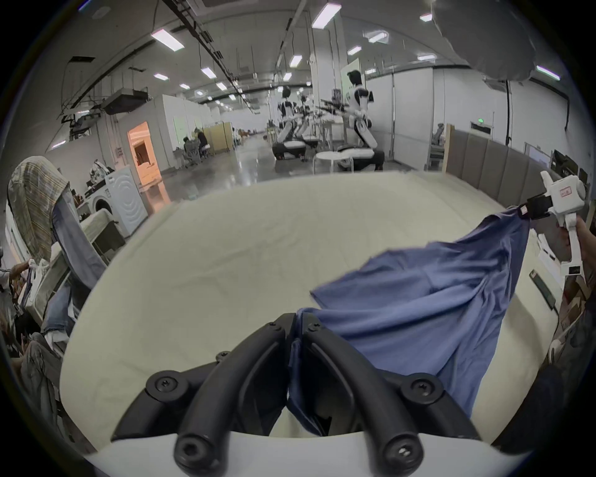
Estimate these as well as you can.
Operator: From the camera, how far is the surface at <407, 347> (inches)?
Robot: 6.6
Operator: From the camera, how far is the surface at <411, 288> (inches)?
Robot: 10.9
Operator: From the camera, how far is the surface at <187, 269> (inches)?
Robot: 15.7
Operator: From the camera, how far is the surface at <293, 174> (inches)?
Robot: 105.9
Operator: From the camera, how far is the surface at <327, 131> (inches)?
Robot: 140.9
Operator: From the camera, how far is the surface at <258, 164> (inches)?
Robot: 143.0
